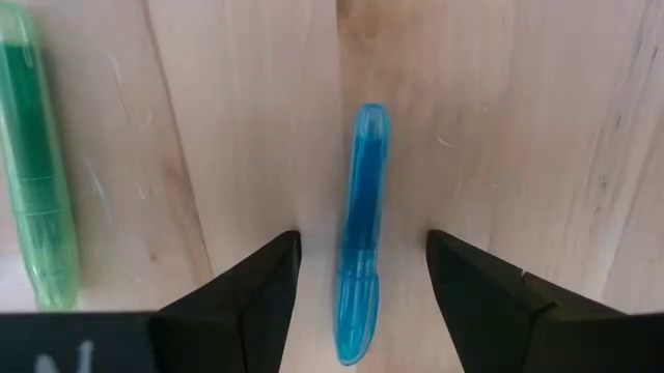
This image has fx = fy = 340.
TCP delta to the blue marker at (356,317) = left by 0.3 centimeters, then down by 2.1 centimeters, then back by 0.8 centimeters
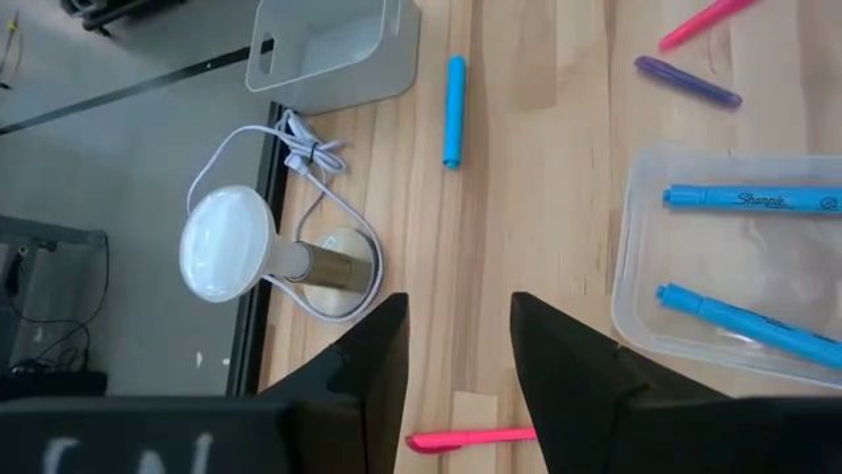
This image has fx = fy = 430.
TCP delta to the blue marker at (793,340) = right by 22.9 centimeters, then down by 9.9 centimeters, then forward by 14.0 centimeters
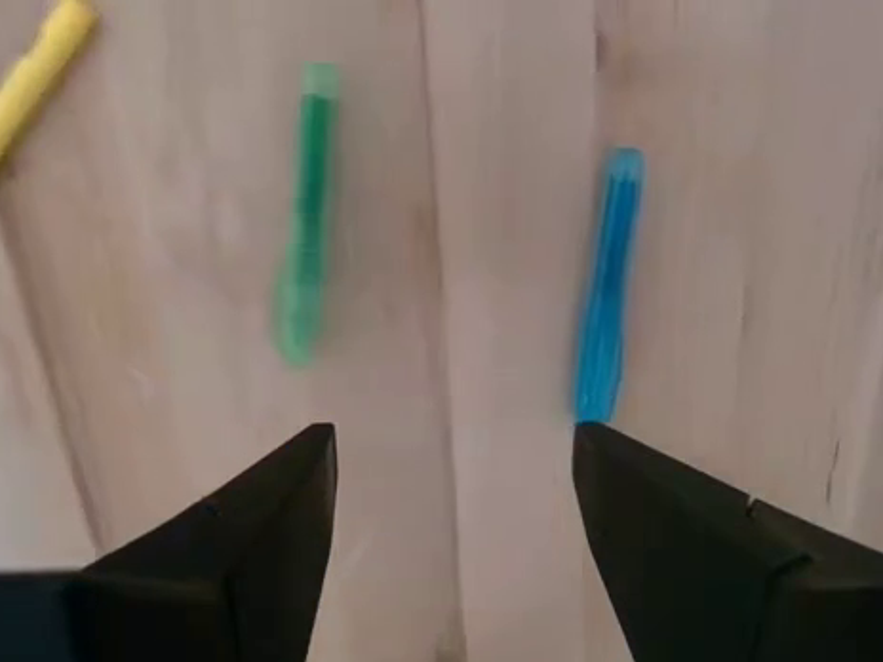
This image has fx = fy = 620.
TCP delta to the slim translucent green marker at (299,284) = left by 4.3 centimeters, then up by 0.9 centimeters, then forward by 9.1 centimeters
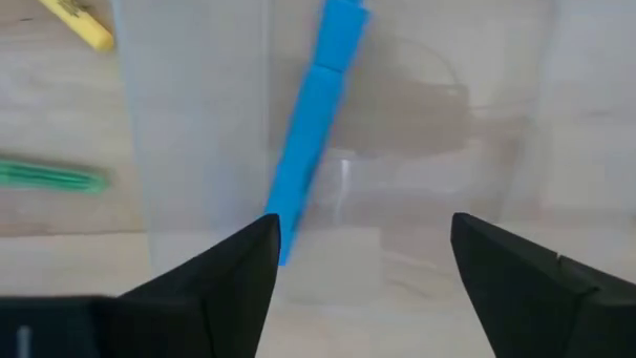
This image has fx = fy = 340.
TCP delta to the yellow marker at (82,28) = left by 11.3 centimeters, then up by 6.3 centimeters, then forward by 4.9 centimeters
